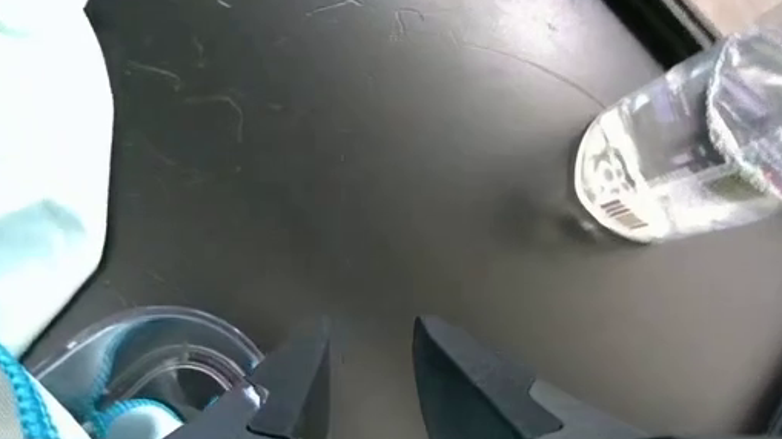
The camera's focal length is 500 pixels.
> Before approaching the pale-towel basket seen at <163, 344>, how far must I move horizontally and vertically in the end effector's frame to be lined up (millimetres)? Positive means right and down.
(-87, 58)
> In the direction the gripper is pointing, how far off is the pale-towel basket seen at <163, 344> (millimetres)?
97
